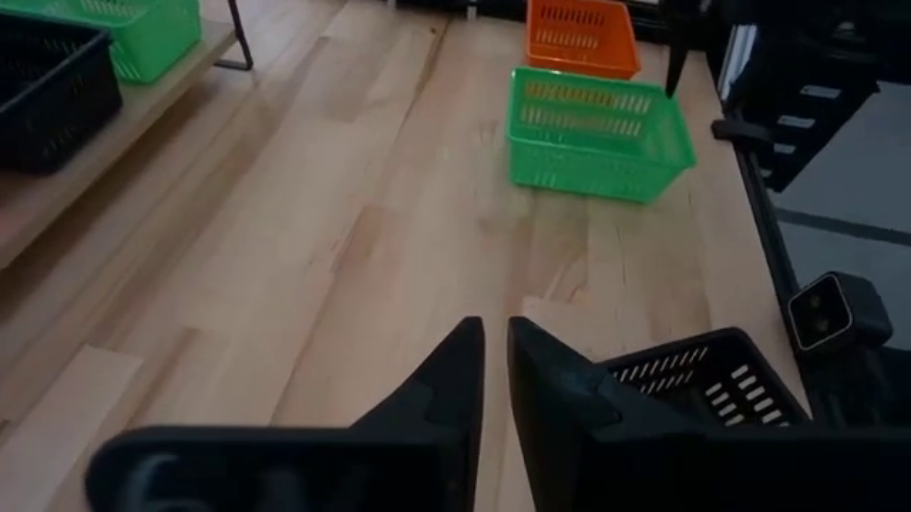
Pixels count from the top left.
which direction does the green basket at (595,130) need to be dragged to reach the black basket at (61,100), right or left?
Options: left | right
Answer: left
In which vertical direction, as seen in the image, should the gripper move to get farther from the black basket at (61,100)?
Options: down | up
Answer: down
which direction in depth does the black basket at (61,100) travel to get to the green basket at (595,130): farther from the camera or closer to it?
Options: closer | farther
Answer: farther
